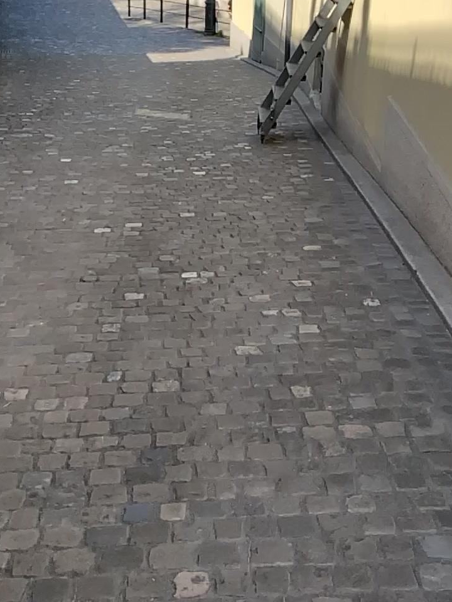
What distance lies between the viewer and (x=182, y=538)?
2.57m

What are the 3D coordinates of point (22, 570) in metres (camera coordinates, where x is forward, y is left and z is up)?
(2.45, 0.49, -0.64)

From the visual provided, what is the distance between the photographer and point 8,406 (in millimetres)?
3350

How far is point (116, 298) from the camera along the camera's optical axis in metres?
4.39

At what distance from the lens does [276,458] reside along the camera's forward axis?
117 inches

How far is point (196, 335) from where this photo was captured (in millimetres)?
3953

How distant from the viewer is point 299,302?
4320 millimetres

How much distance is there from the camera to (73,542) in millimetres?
2558

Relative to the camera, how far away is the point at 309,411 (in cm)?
329

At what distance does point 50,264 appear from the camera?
486 centimetres
